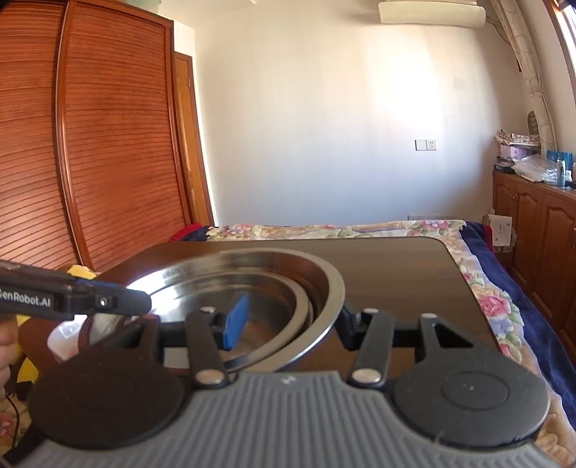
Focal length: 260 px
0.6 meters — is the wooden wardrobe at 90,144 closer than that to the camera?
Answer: no
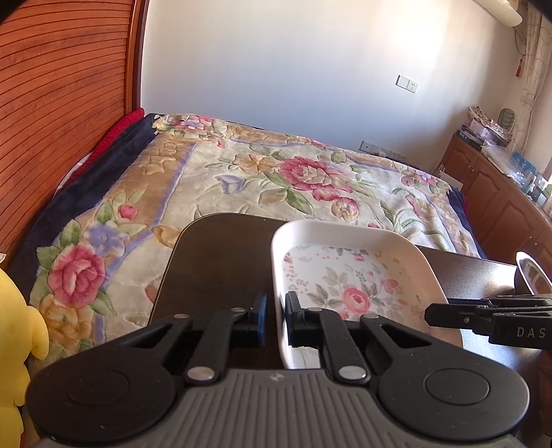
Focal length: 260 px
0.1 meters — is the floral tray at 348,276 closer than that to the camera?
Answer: no
